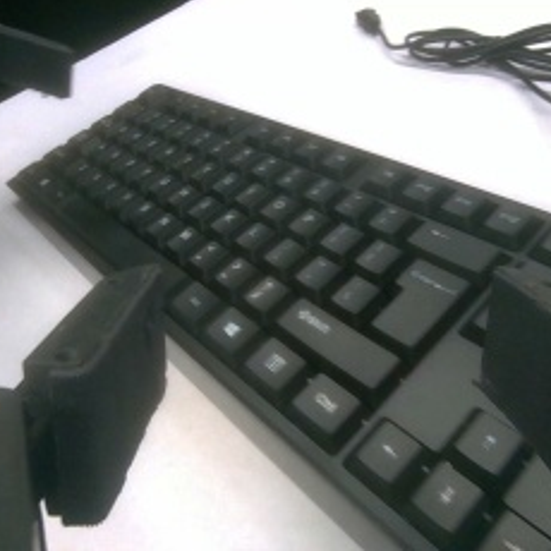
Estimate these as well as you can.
Q1. I want to know how far the keyboard at (329, 252) is from the Shift key at (324, 338). No need to be exact. Tell me briefly.
A1. I'd say 4 centimetres.

Q2. Which lies at a shorter distance from the camera: the keyboard at (329, 252) or the Shift key at (324, 338)? Tell me briefly.
A2. It looks like the Shift key is nearer.

